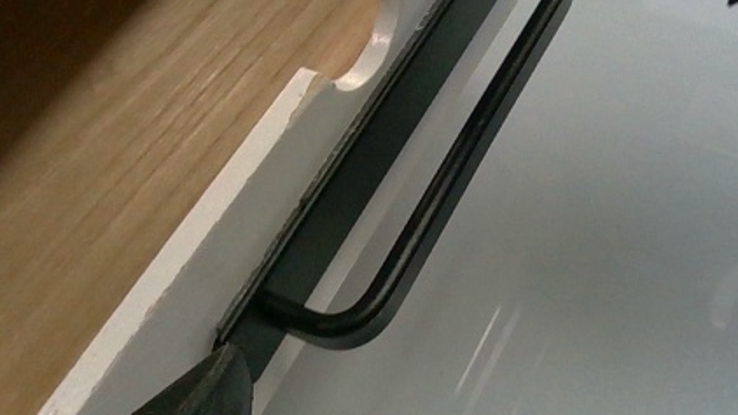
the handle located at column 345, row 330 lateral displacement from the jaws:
left: 38 millimeters
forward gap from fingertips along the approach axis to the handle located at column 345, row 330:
66 millimeters
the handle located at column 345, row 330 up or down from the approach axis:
down
